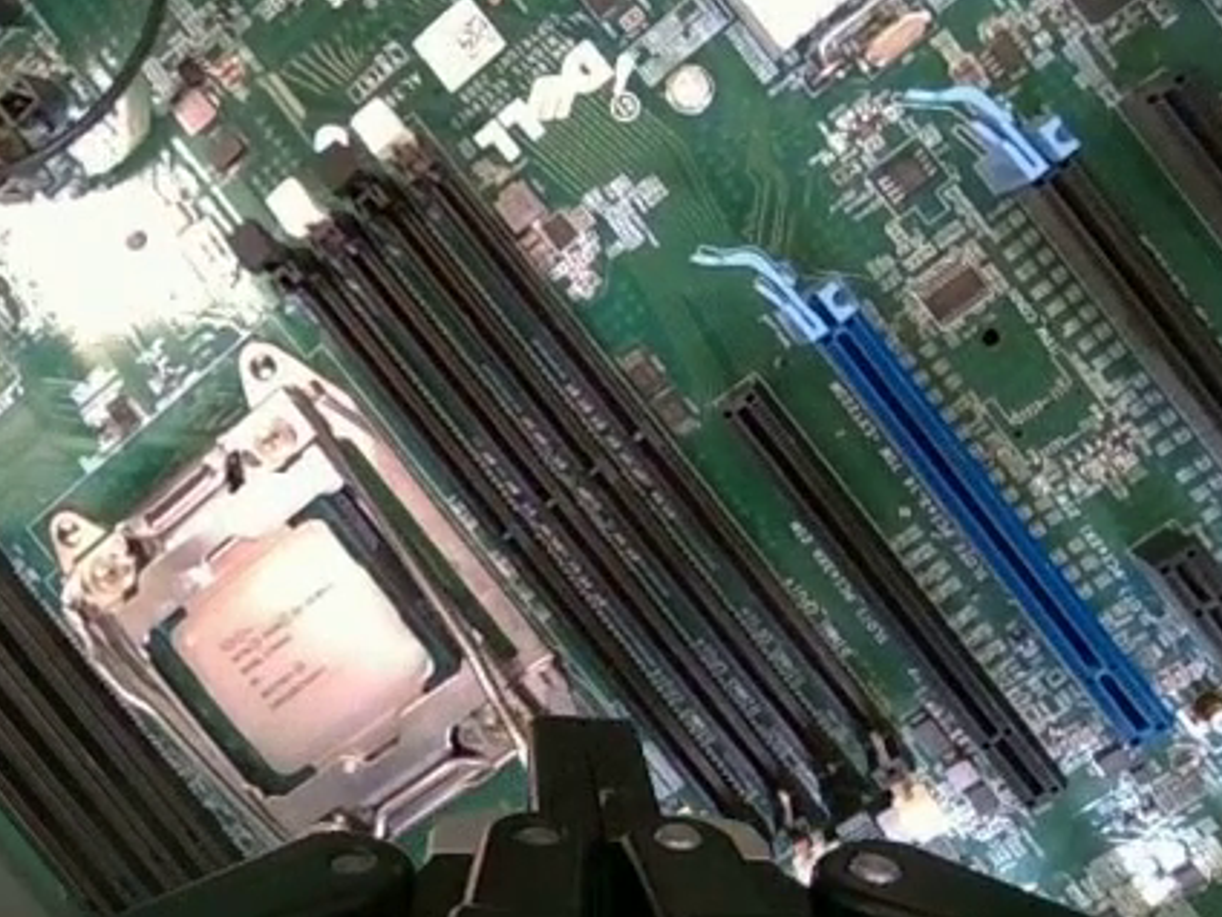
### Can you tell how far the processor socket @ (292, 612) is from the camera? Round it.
0.22 m.

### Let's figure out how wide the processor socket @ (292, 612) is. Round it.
0.08 m.

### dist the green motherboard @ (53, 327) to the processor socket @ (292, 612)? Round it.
0.07 m.

